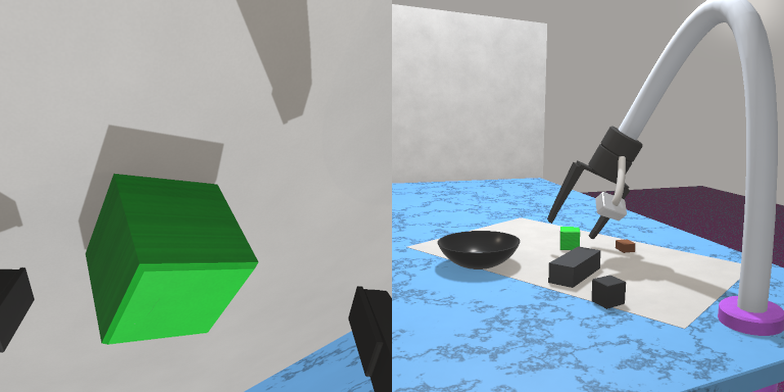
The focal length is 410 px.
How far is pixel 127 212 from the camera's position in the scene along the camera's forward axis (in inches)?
4.67

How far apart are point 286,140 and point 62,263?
3.71 inches

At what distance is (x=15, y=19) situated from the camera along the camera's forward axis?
92 millimetres

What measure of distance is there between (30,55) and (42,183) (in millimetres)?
41

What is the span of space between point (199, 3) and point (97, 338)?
0.527ft

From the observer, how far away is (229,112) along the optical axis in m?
0.13

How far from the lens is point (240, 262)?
0.12 meters

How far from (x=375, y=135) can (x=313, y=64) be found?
0.170 feet

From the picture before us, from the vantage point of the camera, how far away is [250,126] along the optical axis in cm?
13.6

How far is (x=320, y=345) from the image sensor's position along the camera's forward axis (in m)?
0.32

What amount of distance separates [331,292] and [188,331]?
14.7cm

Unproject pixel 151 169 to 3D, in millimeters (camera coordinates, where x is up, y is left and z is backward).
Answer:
(9, 15, -136)

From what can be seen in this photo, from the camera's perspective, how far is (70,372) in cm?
21.6

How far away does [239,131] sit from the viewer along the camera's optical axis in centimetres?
13.7

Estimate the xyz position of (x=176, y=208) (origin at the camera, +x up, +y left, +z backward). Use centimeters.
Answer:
(-0.4, 0.6, -12.9)

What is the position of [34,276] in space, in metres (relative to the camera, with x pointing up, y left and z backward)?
(-0.030, 0.060, -0.154)

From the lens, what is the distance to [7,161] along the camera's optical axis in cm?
11.6

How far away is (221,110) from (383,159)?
0.286 feet
